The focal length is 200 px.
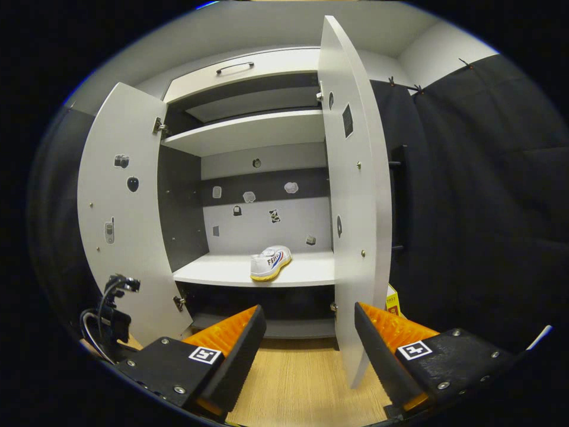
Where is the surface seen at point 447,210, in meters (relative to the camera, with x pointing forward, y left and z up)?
(0.652, -0.776, 0.022)

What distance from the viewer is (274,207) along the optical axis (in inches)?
28.02

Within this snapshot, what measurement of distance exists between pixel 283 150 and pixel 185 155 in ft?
1.25

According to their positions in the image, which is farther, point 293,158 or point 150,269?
point 293,158

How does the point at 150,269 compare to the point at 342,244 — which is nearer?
the point at 342,244

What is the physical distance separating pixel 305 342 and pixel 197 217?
661mm

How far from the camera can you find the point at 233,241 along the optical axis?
0.74m

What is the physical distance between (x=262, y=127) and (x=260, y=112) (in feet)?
0.85

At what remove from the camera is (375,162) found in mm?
133

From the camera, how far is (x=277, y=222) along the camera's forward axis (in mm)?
715

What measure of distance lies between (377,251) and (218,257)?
2.108ft

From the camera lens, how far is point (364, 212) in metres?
0.17

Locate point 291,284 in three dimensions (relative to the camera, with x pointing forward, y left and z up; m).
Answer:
(0.423, -0.015, -0.195)

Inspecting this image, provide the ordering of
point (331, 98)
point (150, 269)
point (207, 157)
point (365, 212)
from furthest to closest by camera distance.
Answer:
point (207, 157) > point (150, 269) > point (331, 98) > point (365, 212)

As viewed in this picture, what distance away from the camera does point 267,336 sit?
0.43m

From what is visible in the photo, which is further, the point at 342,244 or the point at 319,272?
the point at 319,272

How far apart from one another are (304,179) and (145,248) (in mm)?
590

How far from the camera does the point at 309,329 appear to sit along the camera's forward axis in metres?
0.45

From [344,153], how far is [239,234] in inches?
23.66

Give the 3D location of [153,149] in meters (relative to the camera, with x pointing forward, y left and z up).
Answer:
(0.418, 0.387, 0.211)

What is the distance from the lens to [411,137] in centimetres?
71.7

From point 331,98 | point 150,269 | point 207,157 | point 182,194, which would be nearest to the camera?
point 331,98

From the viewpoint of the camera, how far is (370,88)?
12.5cm
